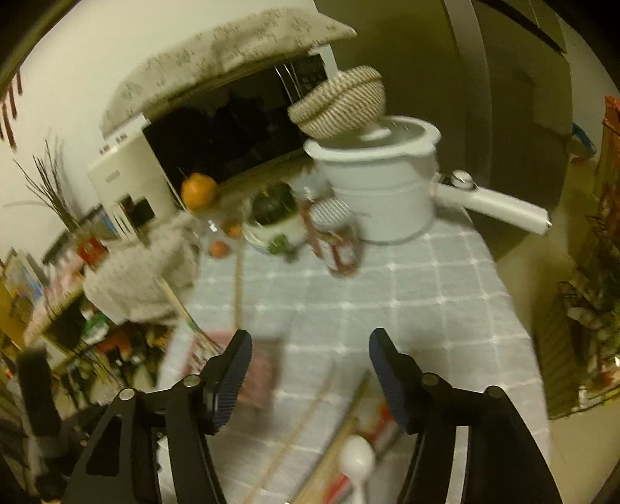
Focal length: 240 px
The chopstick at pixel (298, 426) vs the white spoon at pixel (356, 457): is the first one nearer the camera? No
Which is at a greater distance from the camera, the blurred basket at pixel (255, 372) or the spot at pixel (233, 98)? spot at pixel (233, 98)
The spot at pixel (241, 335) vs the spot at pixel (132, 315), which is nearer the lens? spot at pixel (241, 335)
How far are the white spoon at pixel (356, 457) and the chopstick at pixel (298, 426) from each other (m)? 0.086
